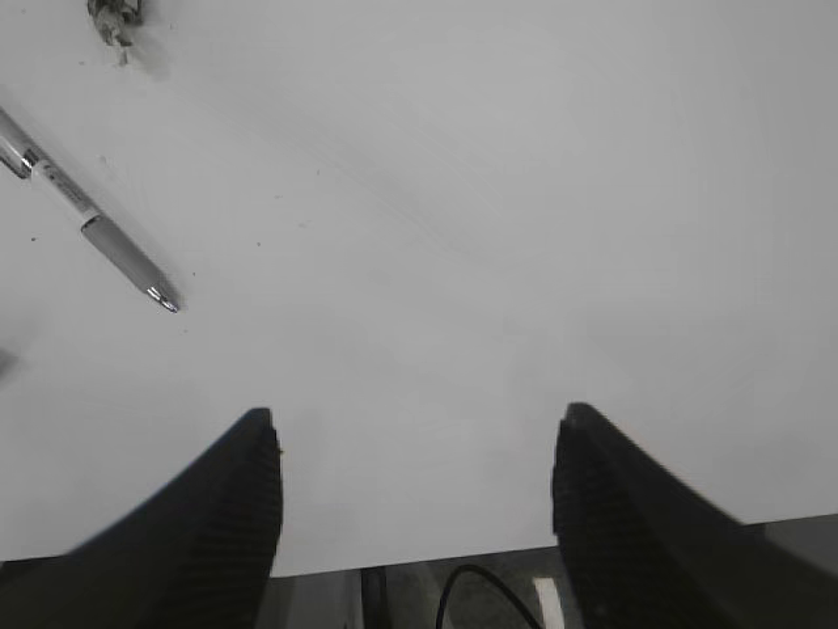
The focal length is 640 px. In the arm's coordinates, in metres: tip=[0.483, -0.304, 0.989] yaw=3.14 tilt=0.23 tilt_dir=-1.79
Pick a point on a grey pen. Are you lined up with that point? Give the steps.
Grey pen: at (21, 153)
Going straight down, the gripper lands at: (387, 259)
Error right in the picture ≈ -0.163 m
Error up in the picture ≈ 0.051 m
Picture right, in the arm's axes = (cos(yaw), sin(yaw)) = (cos(3.14), sin(3.14)) = (-1.000, 0.002)
Picture up, in the arm's axes = (-sin(yaw), cos(yaw)) = (-0.002, -1.000)
Move = error right × picture right + error up × picture up = -0.163 × (-1.000, 0.002) + 0.051 × (-0.002, -1.000) = (0.163, -0.051) m
New position = tip + move = (0.483, -0.304) + (0.163, -0.051) = (0.646, -0.355) m
Length of the move = √(0.163² + (-0.051)²) = 0.171 m
Lined up (within 0.02 m)? 0.171 ≥ 0.02, so no
